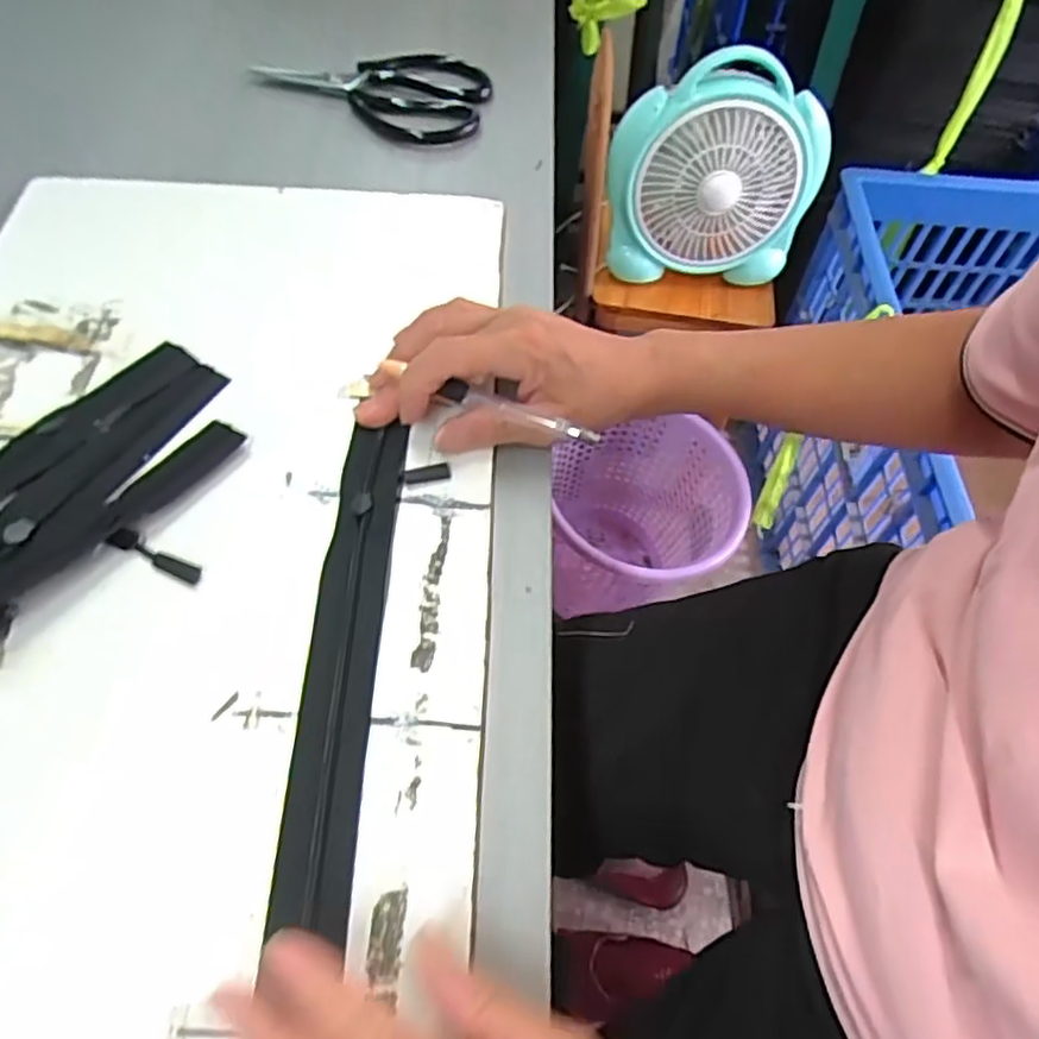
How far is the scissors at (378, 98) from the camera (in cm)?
58.5
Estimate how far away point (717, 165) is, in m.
0.835
